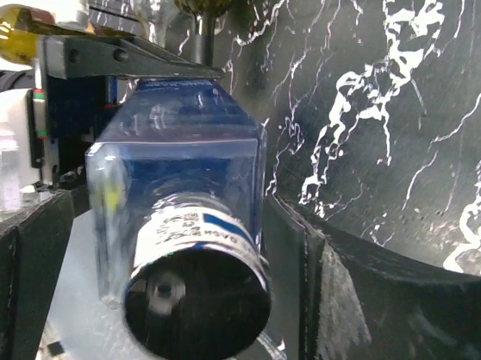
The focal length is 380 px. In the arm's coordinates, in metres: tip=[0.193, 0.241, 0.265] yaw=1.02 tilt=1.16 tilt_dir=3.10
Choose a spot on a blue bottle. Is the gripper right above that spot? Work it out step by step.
Blue bottle: pixel (175, 158)
Going straight down, the gripper lands at: (394, 187)
Error right in the picture ≈ 0.003 m
Error up in the picture ≈ 0.018 m
Picture right, in the arm's axes = (cos(yaw), sin(yaw)) = (cos(1.02), sin(1.02)) = (0.523, 0.852)
Picture up, in the arm's axes = (-sin(yaw), cos(yaw)) = (-0.852, 0.523)
Move = error right · picture right + error up · picture up = 0.003 · (0.523, 0.852) + 0.018 · (-0.852, 0.523) = (-0.014, 0.012) m
Goal = tip + move = (0.193, 0.241) + (-0.014, 0.012) = (0.179, 0.253) m
Length of the move = √((-0.014)² + 0.012²) = 0.018 m
Lined up (within 0.02 m)? 0.018 < 0.02, so yes
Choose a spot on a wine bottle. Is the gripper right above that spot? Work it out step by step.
Wine bottle: pixel (10, 28)
Going straight down, the gripper lands at: (394, 187)
Error right in the picture ≈ -0.350 m
Error up in the picture ≈ 0.192 m
Picture right, in the arm's axes = (cos(yaw), sin(yaw)) = (cos(1.02), sin(1.02)) = (0.523, 0.852)
Picture up, in the arm's axes = (-sin(yaw), cos(yaw)) = (-0.852, 0.523)
Move = error right · picture right + error up · picture up = -0.350 · (0.523, 0.852) + 0.192 · (-0.852, 0.523) = (-0.347, -0.198) m
Goal = tip + move = (0.193, 0.241) + (-0.347, -0.198) = (-0.154, 0.043) m
Length of the move = √((-0.347)² + (-0.198)²) = 0.400 m
Lined up (within 0.02 m)? 0.400 ≥ 0.02, so no
